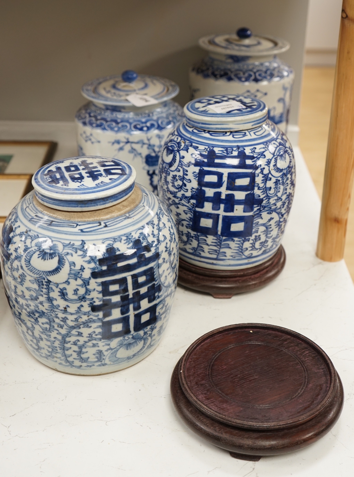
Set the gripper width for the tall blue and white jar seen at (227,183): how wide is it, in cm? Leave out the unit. 17.5
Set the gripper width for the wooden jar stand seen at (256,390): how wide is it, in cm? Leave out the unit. 19.5
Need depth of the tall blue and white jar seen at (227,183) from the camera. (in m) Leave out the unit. 1.028
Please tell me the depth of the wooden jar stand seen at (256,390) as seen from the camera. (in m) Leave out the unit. 0.911
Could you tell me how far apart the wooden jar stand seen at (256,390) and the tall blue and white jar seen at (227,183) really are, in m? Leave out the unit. 0.270
